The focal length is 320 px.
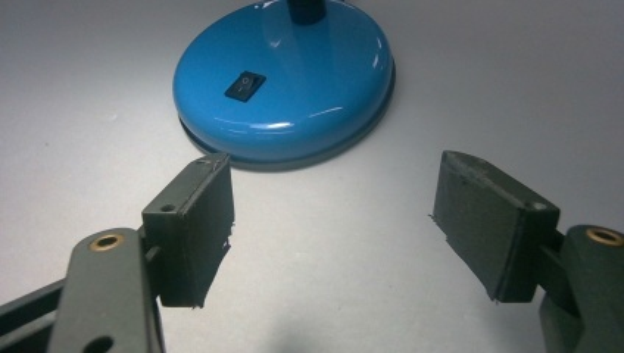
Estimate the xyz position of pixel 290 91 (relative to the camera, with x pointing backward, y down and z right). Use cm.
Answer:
(-17.6, -4.6, -1.1)

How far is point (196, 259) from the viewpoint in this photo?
0.240 feet

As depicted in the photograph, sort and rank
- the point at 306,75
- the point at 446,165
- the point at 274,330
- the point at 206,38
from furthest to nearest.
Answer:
the point at 206,38 > the point at 306,75 > the point at 274,330 > the point at 446,165

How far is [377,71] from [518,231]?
13.1 cm

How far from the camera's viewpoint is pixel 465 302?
13.1 cm

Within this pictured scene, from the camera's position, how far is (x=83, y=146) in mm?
207

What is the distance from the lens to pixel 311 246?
152 mm

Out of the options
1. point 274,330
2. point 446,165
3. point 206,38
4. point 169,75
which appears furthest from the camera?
point 169,75

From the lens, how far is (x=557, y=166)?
0.159m

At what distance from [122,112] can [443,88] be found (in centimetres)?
21.4

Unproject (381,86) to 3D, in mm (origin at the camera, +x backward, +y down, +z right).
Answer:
(-177, -50, 39)

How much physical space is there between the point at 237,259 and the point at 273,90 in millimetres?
92

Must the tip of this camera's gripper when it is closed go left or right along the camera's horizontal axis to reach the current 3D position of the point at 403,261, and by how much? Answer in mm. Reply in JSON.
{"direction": "right", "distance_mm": 32}

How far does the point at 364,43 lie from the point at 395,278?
0.442 ft

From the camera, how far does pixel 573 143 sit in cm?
16.6

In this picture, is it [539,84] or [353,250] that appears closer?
[353,250]

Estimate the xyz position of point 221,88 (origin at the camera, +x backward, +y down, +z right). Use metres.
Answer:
(-0.183, -0.050, -0.052)

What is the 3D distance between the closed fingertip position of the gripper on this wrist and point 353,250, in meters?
0.047

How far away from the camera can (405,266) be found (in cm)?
14.1

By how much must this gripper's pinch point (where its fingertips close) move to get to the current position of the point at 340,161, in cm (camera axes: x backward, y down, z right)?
(-6.4, -1.5, 0.7)

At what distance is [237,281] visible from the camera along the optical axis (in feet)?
0.480

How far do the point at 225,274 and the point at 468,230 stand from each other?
0.108m

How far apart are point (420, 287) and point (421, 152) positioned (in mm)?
72

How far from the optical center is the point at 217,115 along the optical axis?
0.174m

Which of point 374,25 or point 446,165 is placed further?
point 374,25

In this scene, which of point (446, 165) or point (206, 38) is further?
point (206, 38)

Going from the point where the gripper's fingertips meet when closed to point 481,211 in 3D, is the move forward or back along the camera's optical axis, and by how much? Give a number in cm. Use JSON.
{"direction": "back", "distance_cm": 3.2}
